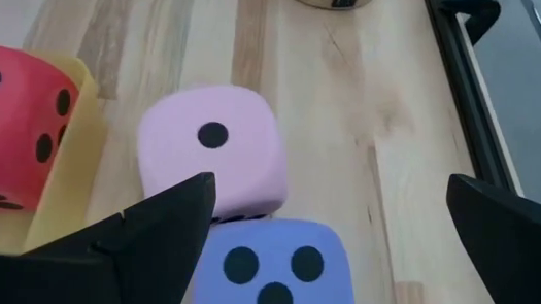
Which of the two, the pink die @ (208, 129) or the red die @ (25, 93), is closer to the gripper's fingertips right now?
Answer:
the pink die
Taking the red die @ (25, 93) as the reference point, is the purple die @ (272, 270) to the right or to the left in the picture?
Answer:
right
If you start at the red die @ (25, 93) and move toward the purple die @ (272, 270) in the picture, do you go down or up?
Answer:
down
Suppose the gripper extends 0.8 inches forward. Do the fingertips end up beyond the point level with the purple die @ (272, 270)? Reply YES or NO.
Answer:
NO
